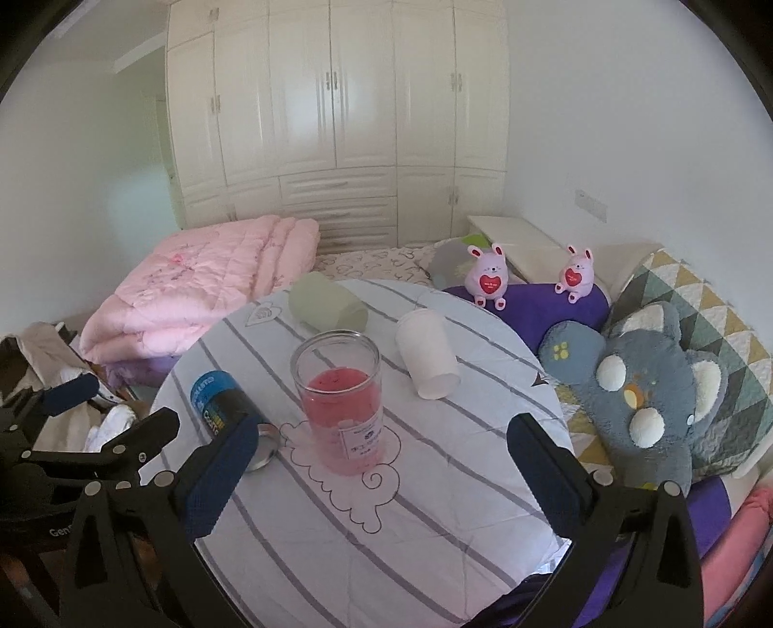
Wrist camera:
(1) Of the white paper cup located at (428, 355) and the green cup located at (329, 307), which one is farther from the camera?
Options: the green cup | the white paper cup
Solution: the green cup
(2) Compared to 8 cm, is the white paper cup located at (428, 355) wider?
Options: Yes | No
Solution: No
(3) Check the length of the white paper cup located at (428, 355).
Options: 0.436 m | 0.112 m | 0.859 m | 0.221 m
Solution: 0.112 m
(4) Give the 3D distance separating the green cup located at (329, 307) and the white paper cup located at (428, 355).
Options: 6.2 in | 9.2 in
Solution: 6.2 in
